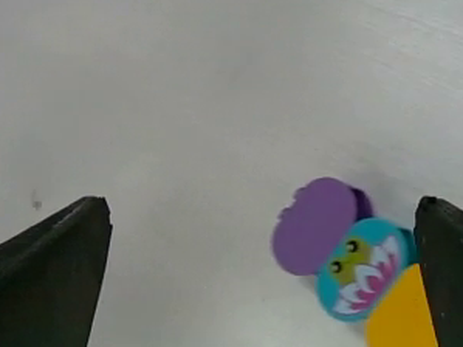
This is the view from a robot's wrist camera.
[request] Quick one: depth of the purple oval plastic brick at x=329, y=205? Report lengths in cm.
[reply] Around 35.6cm
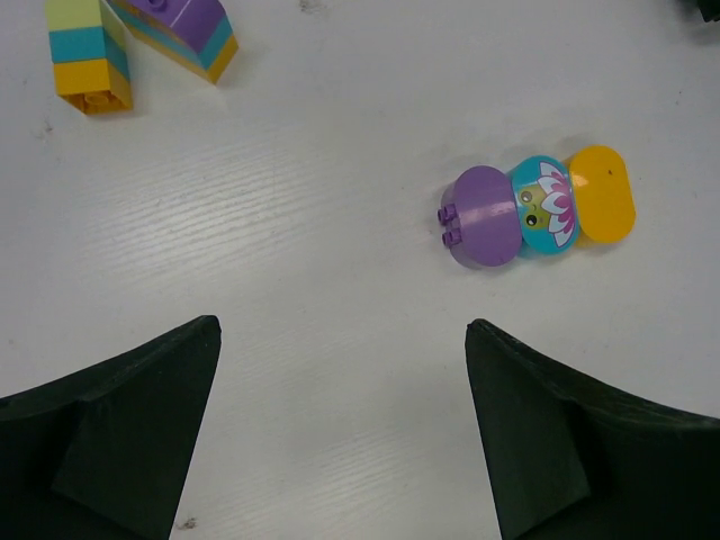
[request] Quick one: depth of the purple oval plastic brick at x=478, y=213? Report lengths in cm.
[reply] Around 26.9cm
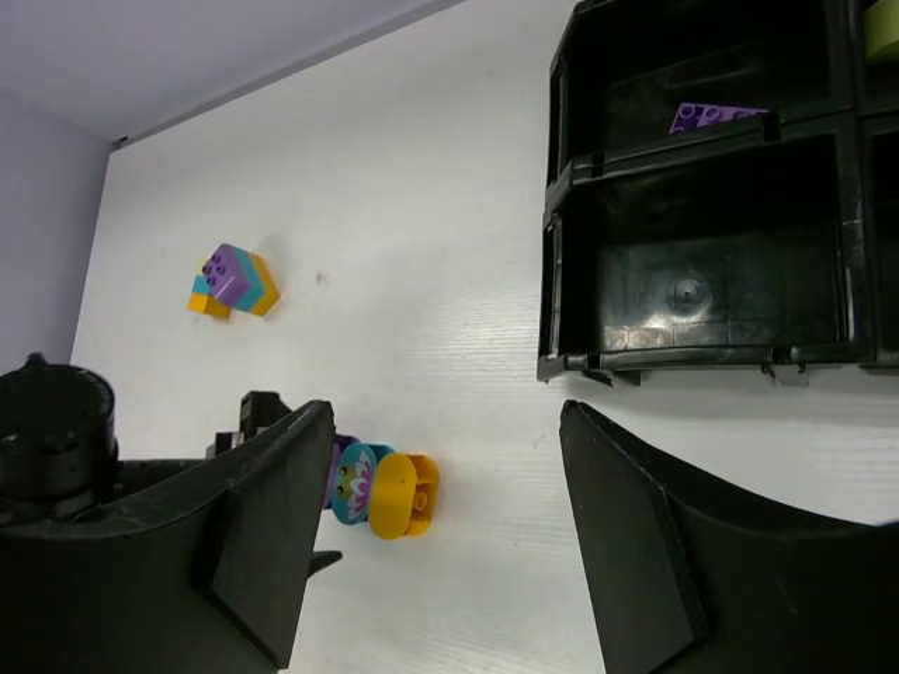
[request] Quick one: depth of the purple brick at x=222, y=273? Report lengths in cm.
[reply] Around 52.9cm
